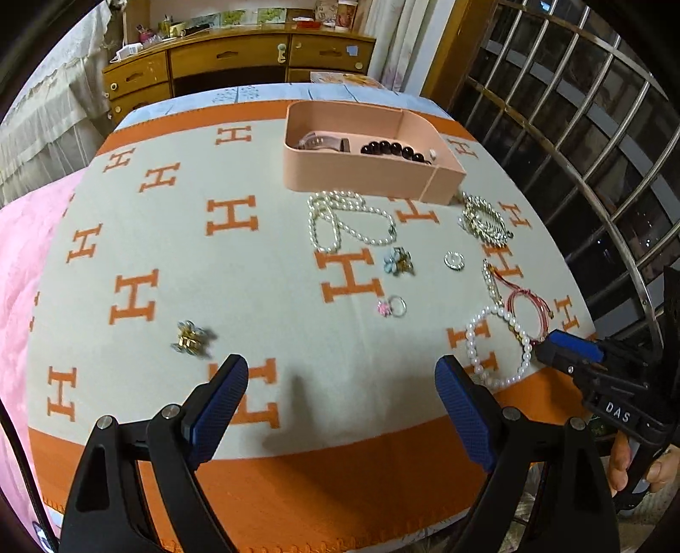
Give the pixel coordinates of a pink tray.
<365, 179>
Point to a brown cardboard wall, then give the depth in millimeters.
no brown cardboard wall in this image
how far is it the spot at pixel <327, 422> to the spot at pixel <455, 215>
[millimeters] Leave out the unit.
237
The spot at pixel <546, 401> and the spot at pixel <442, 124>: which is further from the camera?
spot at pixel <442, 124>
Tell me the distance from the viewpoint to the blanket at pixel <169, 255>. [millimeters] Leave out the unit.
179
Find the watch and give the pixel.
<322, 143>
